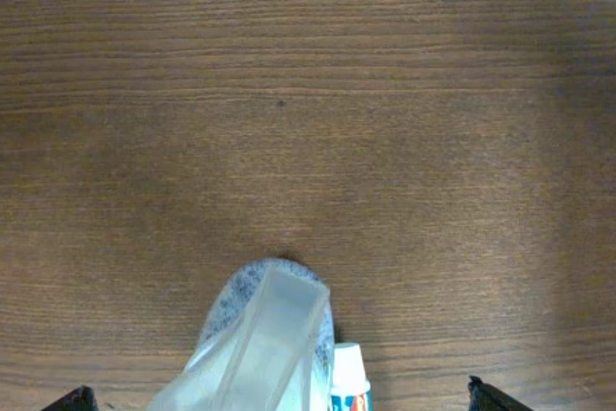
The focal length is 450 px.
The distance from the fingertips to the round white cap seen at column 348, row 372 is 13.5 centimeters.
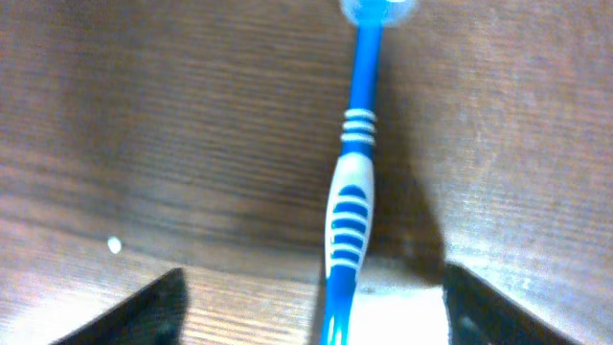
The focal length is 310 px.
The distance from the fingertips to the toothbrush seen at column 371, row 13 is 8.5 centimeters.
